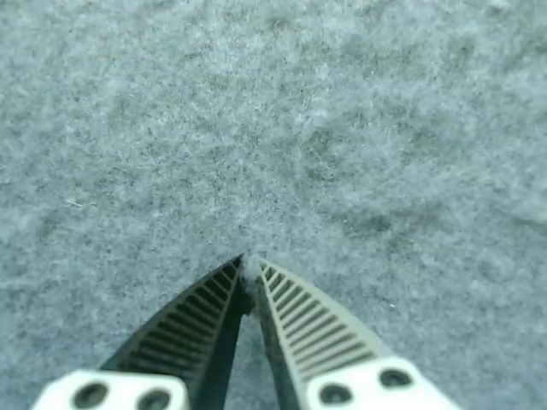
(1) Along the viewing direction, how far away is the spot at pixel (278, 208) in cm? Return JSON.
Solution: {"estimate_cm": 13.1}
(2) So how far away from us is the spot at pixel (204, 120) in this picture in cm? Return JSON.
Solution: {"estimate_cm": 13.5}
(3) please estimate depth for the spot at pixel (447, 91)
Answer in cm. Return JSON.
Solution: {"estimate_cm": 13.2}
